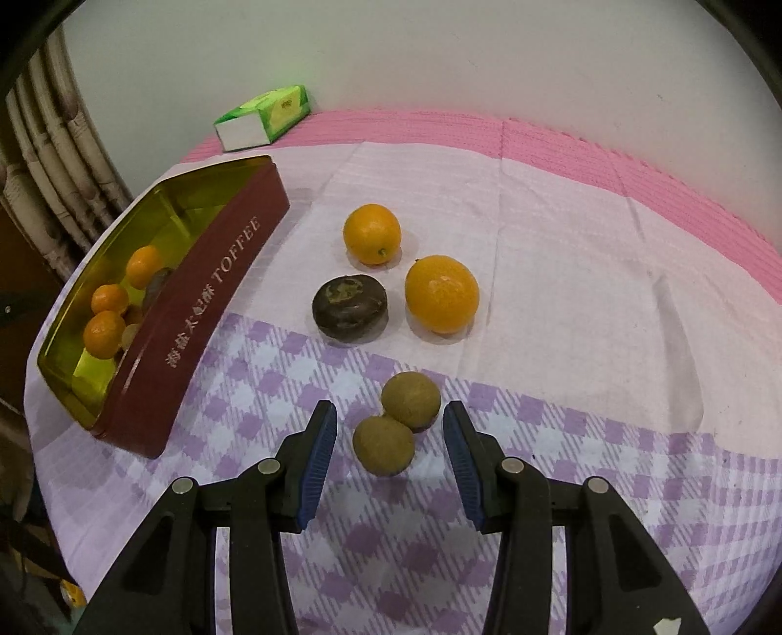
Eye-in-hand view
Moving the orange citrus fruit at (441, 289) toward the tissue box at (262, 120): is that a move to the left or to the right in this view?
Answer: left
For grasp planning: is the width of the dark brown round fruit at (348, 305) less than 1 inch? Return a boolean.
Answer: False
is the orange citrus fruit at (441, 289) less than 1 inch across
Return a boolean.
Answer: False
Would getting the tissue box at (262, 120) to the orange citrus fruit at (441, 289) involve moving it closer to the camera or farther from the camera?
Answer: closer
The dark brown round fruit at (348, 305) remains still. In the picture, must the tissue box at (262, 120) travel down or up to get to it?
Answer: down
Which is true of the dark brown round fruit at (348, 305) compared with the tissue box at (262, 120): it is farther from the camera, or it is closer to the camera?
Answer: closer
